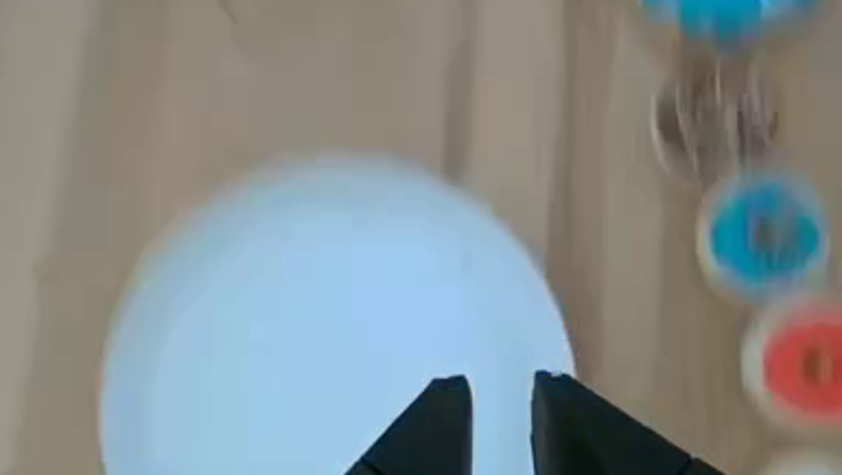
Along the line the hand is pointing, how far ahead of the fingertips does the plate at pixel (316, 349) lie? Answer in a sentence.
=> Measured along the approach axis, the fingertips are short of the plate at pixel (316, 349) by 16.8 cm.
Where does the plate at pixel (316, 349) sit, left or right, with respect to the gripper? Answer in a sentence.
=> The lateral correction needed for the plate at pixel (316, 349) is to the left.
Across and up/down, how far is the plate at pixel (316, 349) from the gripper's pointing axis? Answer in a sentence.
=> The sideways and vertical offset from the gripper's axis to the plate at pixel (316, 349) is 5.7 cm left and 7.7 cm down.
